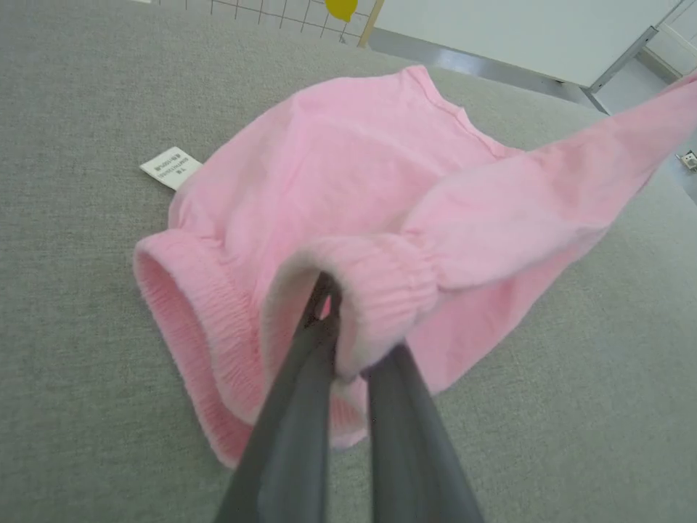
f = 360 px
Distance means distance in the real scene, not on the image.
Measure how far the spot at (x=307, y=141) and the spot at (x=594, y=78) are from each other. No need to be exact.
170 cm
Measure how far the spot at (x=76, y=495) and the spot at (x=194, y=96) are from each other. No need to be exact.
22 cm
Measure how far the spot at (x=184, y=436) and the spot at (x=103, y=45) are from each other. No need to be exact.
24 cm
What's the z-distance of the spot at (x=194, y=96) from the camera? No need to be exact.
22 cm
Estimate the distance from the camera to the spot at (x=594, y=78). No need to be exact.
141 cm
